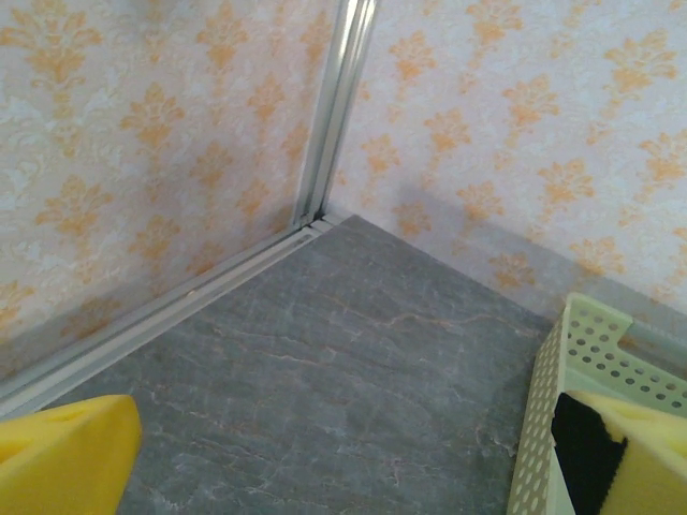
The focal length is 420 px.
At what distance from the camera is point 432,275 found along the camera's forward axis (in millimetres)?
537

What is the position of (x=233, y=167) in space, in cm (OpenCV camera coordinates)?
(-11.5, -9.9, 46.3)

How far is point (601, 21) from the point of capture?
38.7 centimetres

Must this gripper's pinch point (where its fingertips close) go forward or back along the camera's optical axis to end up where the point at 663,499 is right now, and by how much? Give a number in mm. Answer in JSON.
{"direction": "back", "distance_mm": 31}

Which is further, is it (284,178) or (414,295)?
(284,178)

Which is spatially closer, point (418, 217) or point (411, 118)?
point (411, 118)

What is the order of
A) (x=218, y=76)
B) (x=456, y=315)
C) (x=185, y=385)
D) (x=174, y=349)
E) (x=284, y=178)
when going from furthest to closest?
(x=284, y=178) → (x=456, y=315) → (x=218, y=76) → (x=174, y=349) → (x=185, y=385)

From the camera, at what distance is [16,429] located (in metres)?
0.07

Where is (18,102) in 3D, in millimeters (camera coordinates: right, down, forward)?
(-198, -97, 259)

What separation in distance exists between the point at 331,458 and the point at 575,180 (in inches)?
14.72

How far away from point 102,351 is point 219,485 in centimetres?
15.4

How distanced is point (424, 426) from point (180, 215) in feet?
1.01

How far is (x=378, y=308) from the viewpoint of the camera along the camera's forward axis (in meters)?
0.46

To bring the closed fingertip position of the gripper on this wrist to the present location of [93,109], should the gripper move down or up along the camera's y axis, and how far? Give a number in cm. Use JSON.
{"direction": "up", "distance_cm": 14.1}

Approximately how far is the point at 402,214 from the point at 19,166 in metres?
0.42

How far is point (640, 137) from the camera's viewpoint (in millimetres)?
405

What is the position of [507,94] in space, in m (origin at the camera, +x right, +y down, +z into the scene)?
(0.182, -0.176, 0.452)

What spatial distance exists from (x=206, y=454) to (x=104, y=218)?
0.21 meters

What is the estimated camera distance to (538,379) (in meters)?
0.39

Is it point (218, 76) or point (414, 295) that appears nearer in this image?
point (218, 76)

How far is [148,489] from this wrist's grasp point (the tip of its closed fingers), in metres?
0.24

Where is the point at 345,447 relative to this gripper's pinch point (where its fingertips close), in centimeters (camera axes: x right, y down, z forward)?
(0.4, 11.1, 23.0)

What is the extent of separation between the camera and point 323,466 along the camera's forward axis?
0.31 meters

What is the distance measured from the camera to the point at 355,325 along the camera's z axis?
0.43m

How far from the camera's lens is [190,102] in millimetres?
369

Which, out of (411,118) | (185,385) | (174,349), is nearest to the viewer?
(185,385)

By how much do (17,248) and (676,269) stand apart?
596mm
